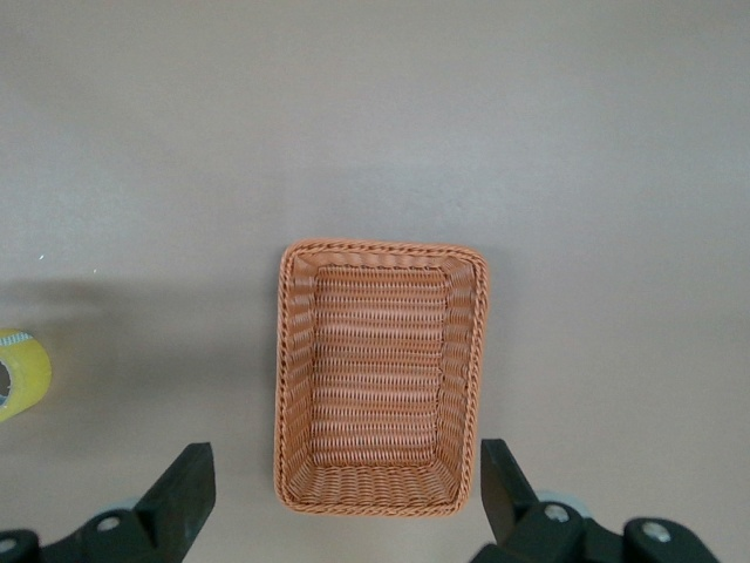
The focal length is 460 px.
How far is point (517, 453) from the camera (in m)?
0.617
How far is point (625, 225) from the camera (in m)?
0.584
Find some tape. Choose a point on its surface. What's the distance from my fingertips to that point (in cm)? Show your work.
Where the fingertips would meet: at (348, 448), depth ≈ 16.4 cm
Tape: at (25, 360), depth ≈ 55.9 cm
Forward = object depth - fingertip depth = 55.9 - 16.4 = 39.5 cm
Right of the fingertips ≈ -42.9 cm
Down from the fingertips ≈ 3.7 cm
Distance = sqrt(forward^2 + right^2 + down^2) = sqrt(39.5^2 + (-42.9)^2 + 3.7^2) = 58.4 cm
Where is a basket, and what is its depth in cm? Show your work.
Position in the image: (381, 319)
Edge pixels: (372, 514), (385, 242)
Apparent size = sqrt((385 - 372)^2 + (514 - 242)^2) = 272 px
Real size ≈ 32.9 cm
Distance from the camera = focal length * real size / apparent size = 460 * 32.9 / 272 = 55.6 cm
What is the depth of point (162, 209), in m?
0.575
